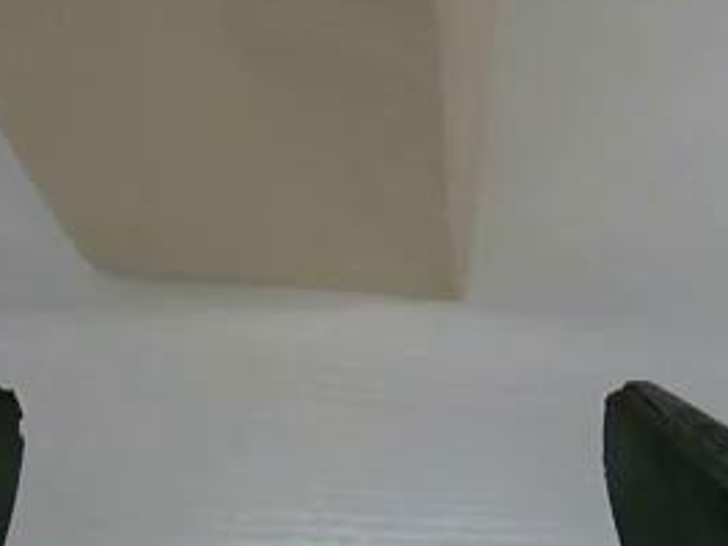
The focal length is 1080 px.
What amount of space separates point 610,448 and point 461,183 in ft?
0.457

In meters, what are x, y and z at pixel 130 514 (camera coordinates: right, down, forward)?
(-0.066, 0.069, 0.305)

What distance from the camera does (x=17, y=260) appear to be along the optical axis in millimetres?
348

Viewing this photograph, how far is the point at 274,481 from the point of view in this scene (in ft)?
0.999

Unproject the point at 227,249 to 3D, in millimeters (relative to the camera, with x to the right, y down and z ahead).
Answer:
(-39, -7, 312)

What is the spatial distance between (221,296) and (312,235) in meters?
0.050

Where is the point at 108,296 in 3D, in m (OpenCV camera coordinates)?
(-0.080, 0.007, 0.338)

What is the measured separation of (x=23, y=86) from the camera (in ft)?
0.807

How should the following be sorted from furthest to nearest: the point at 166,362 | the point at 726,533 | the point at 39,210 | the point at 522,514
the point at 39,210 → the point at 166,362 → the point at 522,514 → the point at 726,533

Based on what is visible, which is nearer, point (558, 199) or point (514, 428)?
point (514, 428)

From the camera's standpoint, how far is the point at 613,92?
344mm

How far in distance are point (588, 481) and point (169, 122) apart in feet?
0.482

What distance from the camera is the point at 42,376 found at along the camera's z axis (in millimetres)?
329

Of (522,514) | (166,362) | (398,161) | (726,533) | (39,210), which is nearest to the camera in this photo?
(726,533)

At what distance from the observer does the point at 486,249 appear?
328 millimetres

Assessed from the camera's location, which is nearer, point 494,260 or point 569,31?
point 494,260

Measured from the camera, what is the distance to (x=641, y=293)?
31.5cm

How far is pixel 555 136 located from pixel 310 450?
0.125 meters

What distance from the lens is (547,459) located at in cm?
29.9

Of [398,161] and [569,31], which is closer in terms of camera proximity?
[398,161]

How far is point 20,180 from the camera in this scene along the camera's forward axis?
36.1cm

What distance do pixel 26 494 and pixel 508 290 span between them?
154mm
